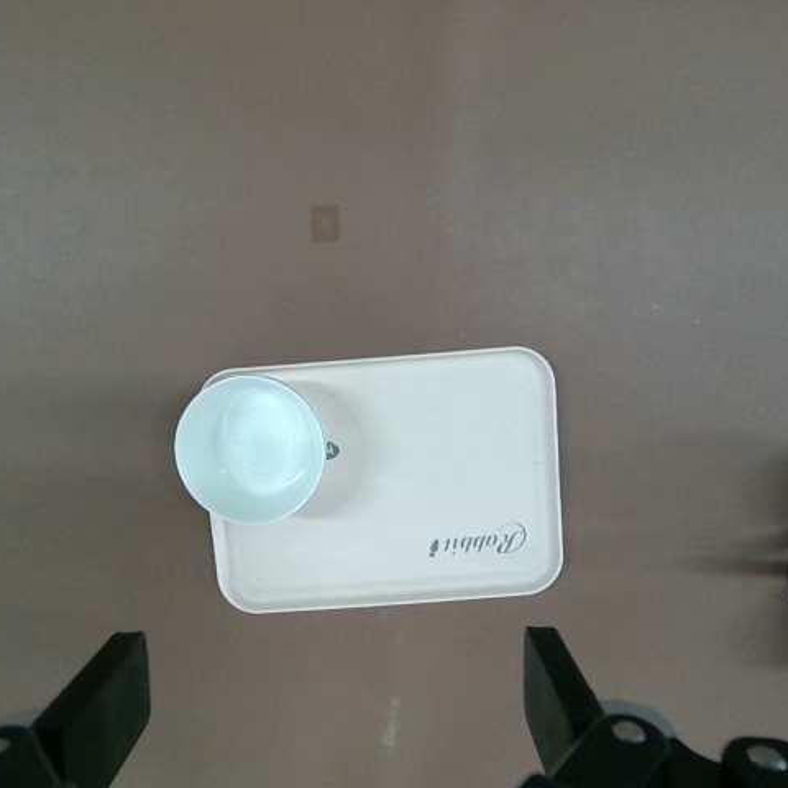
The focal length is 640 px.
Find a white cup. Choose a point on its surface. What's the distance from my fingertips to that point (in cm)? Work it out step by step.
Where the fingertips would meet: at (339, 641), depth ≈ 16.4 cm
White cup: at (248, 444), depth ≈ 54.4 cm
Ahead = object depth - fingertip depth = 54.4 - 16.4 = 38.0 cm
Right of the fingertips ≈ -10.1 cm
Down from the fingertips ≈ -2.6 cm
Distance = sqrt(ahead^2 + right^2 + down^2) = sqrt(38.0^2 + (-10.1)^2 + (-2.6)^2) = 39.4 cm
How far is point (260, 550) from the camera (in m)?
0.571
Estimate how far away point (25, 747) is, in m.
0.103
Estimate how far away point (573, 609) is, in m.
0.572
